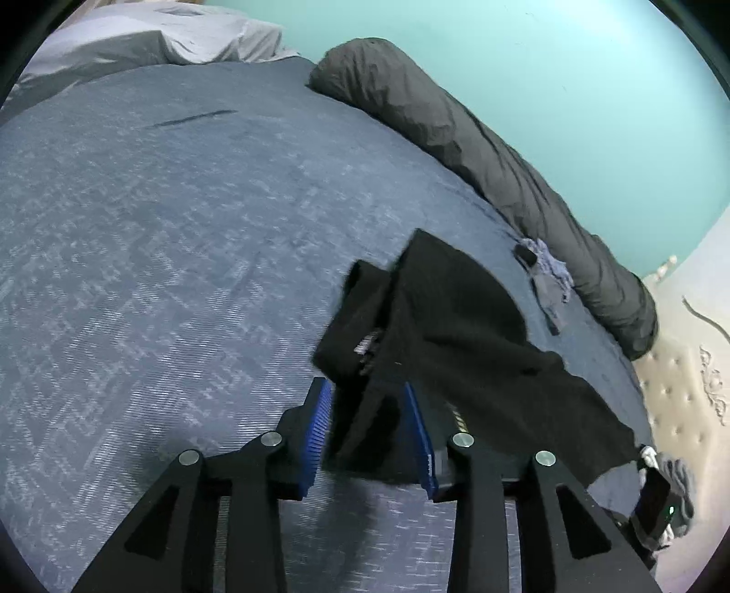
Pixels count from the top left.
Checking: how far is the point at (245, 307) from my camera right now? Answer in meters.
About 0.175 meters
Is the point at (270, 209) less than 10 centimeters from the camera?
No
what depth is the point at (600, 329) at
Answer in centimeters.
About 84.3 centimeters
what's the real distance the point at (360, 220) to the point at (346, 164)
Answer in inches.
About 6.1 inches
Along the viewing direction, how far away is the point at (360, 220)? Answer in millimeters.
About 321 millimeters
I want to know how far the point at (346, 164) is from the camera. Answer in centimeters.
About 40.5 centimeters
